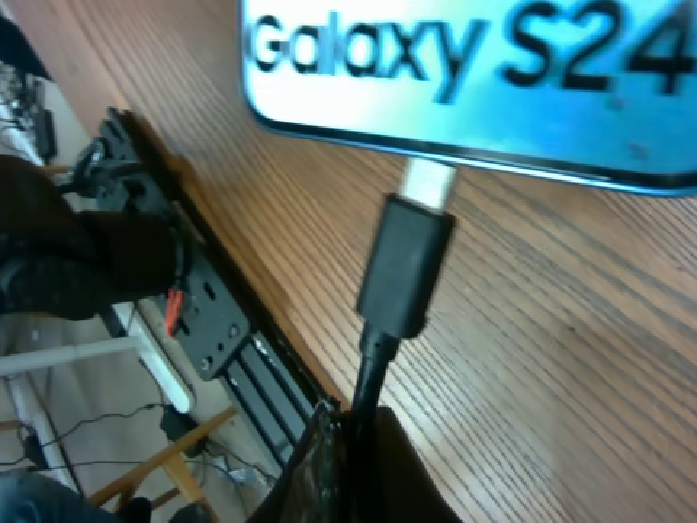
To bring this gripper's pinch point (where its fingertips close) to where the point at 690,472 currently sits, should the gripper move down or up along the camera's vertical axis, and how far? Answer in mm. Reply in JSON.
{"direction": "down", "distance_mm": 63}

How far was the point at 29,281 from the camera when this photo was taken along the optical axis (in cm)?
25.1

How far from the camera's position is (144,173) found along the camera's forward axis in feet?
1.267

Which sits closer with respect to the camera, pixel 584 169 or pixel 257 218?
pixel 584 169

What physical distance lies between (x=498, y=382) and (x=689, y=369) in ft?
0.294

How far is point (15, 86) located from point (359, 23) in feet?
10.587

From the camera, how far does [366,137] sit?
0.223 ft

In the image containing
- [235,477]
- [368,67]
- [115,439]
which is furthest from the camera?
[115,439]

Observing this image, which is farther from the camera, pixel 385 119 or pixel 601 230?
pixel 601 230

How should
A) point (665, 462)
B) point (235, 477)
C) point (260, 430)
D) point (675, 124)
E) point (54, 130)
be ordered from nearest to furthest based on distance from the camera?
point (675, 124), point (665, 462), point (260, 430), point (235, 477), point (54, 130)

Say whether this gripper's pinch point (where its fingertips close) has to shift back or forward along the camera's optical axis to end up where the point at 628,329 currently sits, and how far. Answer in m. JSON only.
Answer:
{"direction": "forward", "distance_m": 0.125}

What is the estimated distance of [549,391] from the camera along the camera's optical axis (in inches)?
9.52

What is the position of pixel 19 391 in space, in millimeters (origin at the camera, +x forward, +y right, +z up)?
(2547, -1737, -687)

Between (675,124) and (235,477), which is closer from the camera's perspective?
(675,124)

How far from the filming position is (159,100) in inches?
16.16

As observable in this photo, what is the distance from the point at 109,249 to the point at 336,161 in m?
0.153

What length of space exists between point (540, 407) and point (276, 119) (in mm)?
226

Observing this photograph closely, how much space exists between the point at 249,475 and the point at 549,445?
1539 millimetres

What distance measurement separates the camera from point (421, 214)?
0.072 metres

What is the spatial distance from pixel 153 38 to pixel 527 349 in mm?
394

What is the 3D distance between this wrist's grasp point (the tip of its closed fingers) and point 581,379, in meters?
0.181

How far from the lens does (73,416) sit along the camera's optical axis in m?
2.251

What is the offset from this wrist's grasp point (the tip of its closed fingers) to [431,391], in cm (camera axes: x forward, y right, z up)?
(18.5, 4.6, -4.3)

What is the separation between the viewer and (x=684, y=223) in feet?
0.675

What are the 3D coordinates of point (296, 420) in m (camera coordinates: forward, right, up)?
(0.315, -0.034, -0.106)

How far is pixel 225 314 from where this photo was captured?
33.7 cm

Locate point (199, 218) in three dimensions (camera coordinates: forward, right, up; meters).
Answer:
(0.381, -0.118, 0.034)
